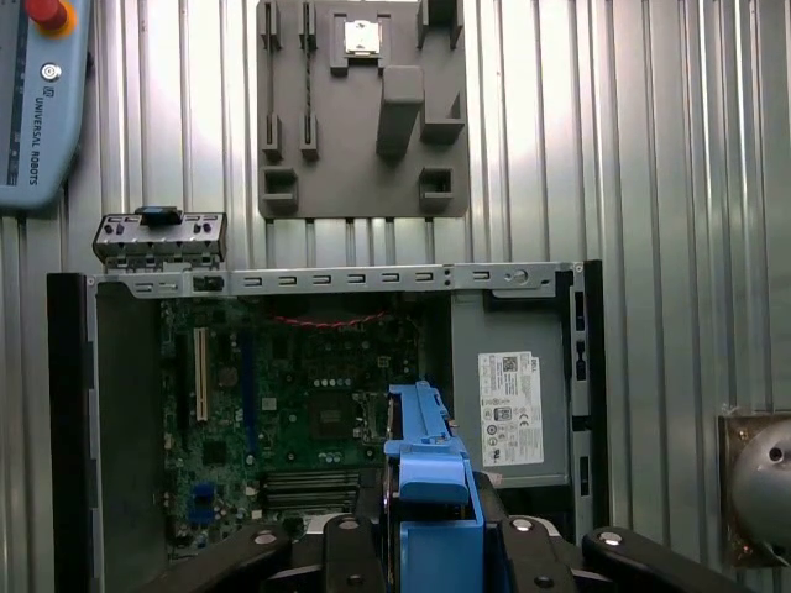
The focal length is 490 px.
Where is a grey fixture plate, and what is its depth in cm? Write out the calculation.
Position in the image: (359, 111)
Edge pixels: (258, 109), (467, 109)
Apparent span = 467 - 258 = 209 px
True span ≈ 20.3 cm
Distance from the camera = focal length · true span / apparent span = 490 · 20.3 / 209 = 47.6 cm
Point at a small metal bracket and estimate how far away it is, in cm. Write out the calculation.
Position in the image: (161, 235)
Edge pixels: (94, 239), (224, 239)
Apparent span = 224 - 94 = 130 px
True span ≈ 9.1 cm
Distance from the camera = focal length · true span / apparent span = 490 · 9.1 / 130 = 34.3 cm
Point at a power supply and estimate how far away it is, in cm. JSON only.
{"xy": [513, 408], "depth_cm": 33.7}
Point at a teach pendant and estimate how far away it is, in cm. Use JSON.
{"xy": [37, 99], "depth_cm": 44.0}
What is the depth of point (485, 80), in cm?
50.2
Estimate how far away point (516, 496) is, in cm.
34.6
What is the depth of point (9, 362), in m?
0.469
